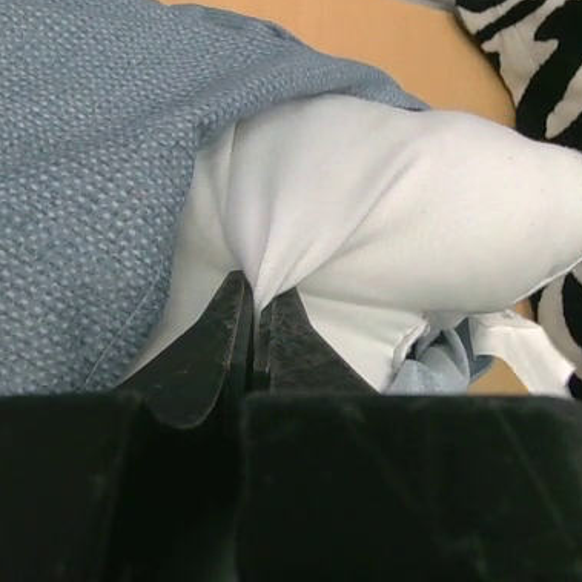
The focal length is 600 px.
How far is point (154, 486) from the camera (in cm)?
4.7
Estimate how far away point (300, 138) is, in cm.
17.3
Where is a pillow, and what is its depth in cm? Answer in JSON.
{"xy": [406, 206], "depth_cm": 16.3}
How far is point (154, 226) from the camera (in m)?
0.169
